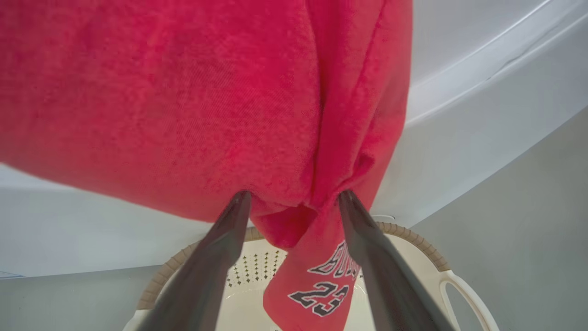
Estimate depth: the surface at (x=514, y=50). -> 10.9 cm
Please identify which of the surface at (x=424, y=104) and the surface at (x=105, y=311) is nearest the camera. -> the surface at (x=424, y=104)
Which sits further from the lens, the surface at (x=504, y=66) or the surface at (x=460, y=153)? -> the surface at (x=460, y=153)
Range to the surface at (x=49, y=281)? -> 27.9 cm
